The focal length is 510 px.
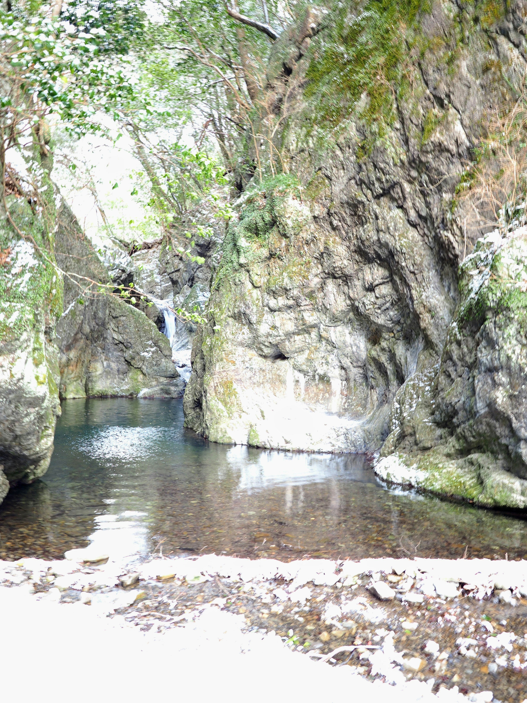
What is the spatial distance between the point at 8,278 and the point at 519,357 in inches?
286

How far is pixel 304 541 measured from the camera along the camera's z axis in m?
6.05

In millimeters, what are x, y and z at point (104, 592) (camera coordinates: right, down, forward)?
(-1315, 1982, 4246)

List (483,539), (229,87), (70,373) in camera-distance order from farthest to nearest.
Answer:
1. (70,373)
2. (229,87)
3. (483,539)

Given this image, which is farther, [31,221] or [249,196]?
[249,196]

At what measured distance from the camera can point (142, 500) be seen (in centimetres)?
789

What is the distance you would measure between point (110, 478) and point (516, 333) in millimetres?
7217

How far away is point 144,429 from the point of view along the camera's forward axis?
49.5 feet

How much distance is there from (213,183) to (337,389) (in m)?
5.89

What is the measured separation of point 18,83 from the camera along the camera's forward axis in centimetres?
643

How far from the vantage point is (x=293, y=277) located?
42.5 feet

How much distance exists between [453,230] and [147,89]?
5995 millimetres

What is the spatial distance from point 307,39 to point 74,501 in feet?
42.7

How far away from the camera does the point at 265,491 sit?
866cm

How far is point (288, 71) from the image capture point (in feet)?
47.5

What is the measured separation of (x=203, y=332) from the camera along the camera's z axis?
15005 millimetres

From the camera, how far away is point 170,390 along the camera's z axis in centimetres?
2472

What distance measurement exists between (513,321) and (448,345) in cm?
166

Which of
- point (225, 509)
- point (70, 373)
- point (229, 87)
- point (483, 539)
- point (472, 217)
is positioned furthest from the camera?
point (70, 373)

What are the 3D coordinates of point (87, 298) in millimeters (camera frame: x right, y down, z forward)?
(-6046, -1827, 17544)

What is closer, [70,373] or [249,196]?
[249,196]

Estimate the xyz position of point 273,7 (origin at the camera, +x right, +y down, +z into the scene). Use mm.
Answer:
(335, -11897, 17462)

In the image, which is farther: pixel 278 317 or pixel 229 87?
pixel 229 87
